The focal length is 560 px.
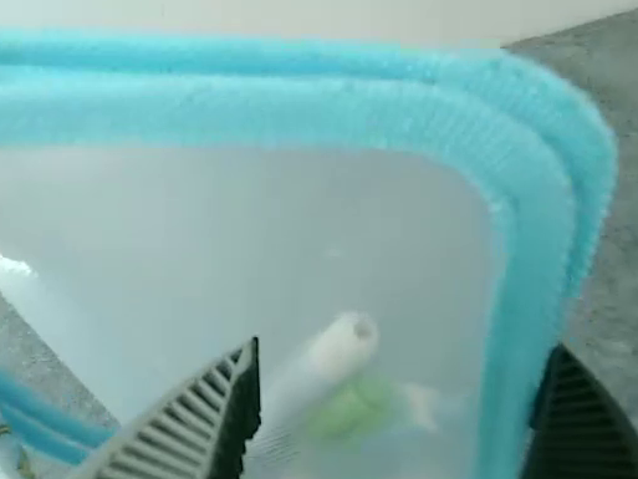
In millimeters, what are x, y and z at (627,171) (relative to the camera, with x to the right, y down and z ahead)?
(167, -37, 308)

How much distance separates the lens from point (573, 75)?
0.364 meters

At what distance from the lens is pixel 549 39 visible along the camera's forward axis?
391 millimetres

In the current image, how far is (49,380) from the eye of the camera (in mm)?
282

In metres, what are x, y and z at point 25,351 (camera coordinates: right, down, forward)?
(-0.155, 0.059, 0.295)

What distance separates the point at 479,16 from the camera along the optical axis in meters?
0.414

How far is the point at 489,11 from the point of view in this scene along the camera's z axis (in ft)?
1.357

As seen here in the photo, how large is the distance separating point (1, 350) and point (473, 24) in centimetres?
37.2

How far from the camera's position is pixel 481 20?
0.415 m

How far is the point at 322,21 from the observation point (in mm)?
393

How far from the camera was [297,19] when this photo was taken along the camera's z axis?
38.7cm

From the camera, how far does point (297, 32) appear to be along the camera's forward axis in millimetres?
392

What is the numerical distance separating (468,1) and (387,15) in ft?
0.198

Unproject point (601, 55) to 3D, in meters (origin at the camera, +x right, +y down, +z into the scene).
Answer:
(0.183, -0.119, 0.372)
